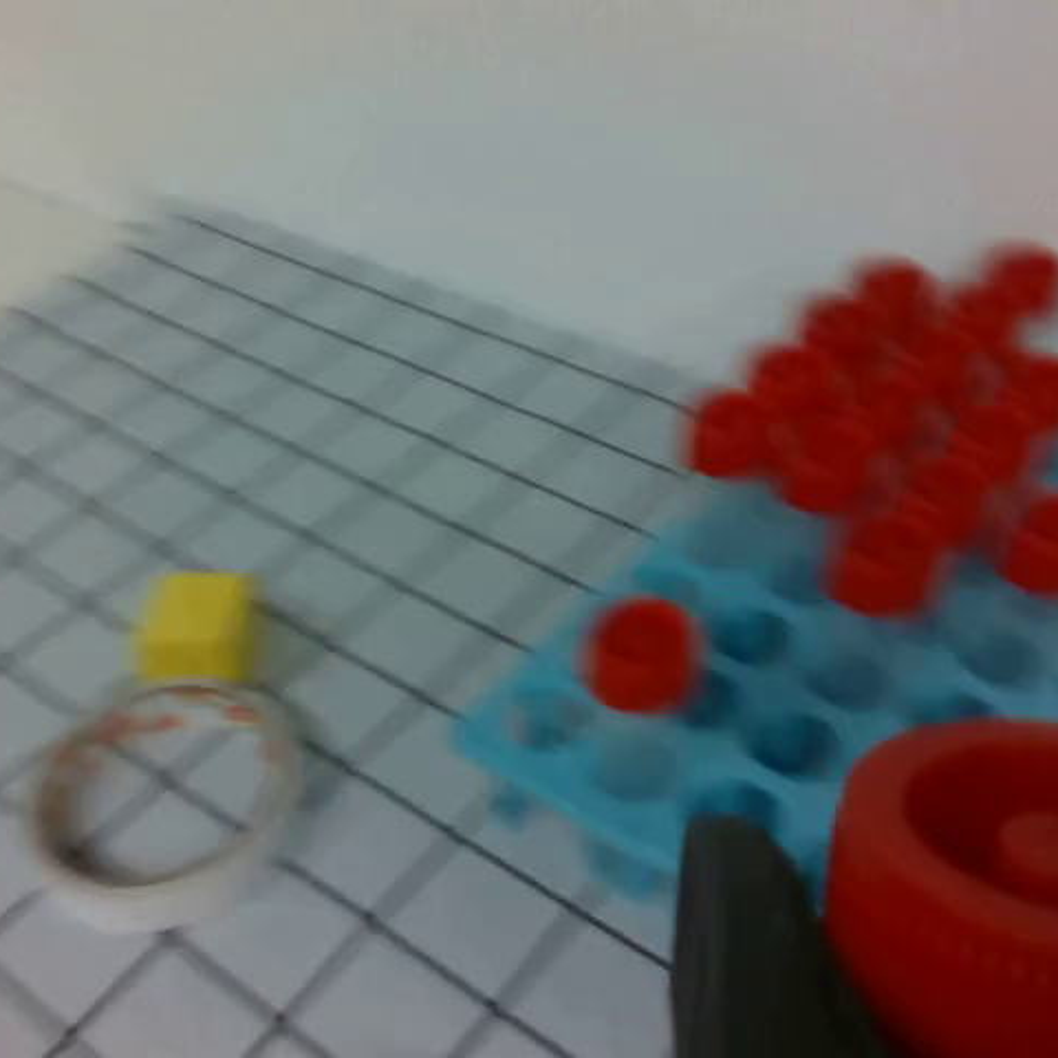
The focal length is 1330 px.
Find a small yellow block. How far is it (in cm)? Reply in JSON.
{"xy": [197, 633], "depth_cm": 47.1}
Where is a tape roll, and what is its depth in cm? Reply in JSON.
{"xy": [109, 902], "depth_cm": 40.9}
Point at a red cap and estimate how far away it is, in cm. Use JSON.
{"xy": [642, 651], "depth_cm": 35.4}
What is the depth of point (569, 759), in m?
0.388
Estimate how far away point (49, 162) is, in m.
0.858
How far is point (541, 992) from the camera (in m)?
0.385
